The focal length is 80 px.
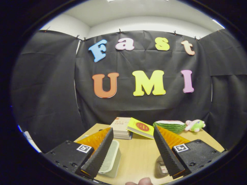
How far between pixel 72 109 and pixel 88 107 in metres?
0.242

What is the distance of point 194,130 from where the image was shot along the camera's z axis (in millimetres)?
455

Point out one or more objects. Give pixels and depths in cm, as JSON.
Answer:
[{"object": "yellow book", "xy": [141, 127], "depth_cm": 61.7}, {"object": "wooden table", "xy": [138, 156], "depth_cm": 37.1}, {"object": "watermelon-slice plush", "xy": [170, 125], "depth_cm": 54.7}]

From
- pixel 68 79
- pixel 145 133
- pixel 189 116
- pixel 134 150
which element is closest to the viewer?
pixel 134 150

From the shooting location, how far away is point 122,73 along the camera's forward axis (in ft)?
3.213

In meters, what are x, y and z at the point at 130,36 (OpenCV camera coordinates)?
(0.075, -0.951, 0.973)

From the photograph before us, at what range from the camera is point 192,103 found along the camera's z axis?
78.5 cm

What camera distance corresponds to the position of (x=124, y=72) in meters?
0.978

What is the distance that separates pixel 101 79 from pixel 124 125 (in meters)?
0.669

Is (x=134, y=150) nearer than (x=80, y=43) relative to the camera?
Yes

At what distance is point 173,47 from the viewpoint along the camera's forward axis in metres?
0.850

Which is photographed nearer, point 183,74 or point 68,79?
point 183,74

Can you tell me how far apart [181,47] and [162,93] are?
0.820 m

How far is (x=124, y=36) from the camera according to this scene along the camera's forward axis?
988 mm

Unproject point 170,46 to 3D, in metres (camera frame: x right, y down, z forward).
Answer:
(0.610, -0.739, 0.860)

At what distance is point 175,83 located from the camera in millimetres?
838

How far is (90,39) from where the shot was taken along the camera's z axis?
1.082m

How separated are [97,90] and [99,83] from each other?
0.096 m
